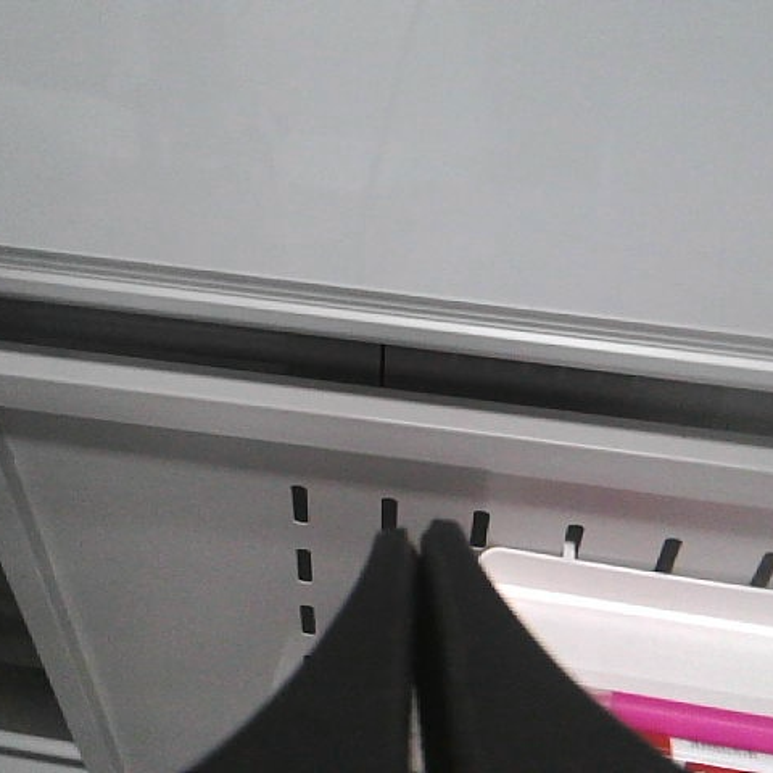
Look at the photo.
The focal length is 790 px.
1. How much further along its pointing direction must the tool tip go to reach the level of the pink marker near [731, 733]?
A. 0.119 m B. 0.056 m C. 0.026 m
A
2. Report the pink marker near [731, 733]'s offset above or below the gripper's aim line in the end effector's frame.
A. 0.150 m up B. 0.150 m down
B
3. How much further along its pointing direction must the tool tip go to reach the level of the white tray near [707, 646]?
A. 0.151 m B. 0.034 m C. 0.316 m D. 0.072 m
A
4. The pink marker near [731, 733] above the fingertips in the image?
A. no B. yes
A
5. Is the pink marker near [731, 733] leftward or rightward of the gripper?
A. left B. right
B
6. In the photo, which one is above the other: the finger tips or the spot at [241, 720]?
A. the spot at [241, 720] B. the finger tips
B
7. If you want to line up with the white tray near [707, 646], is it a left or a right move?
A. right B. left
A
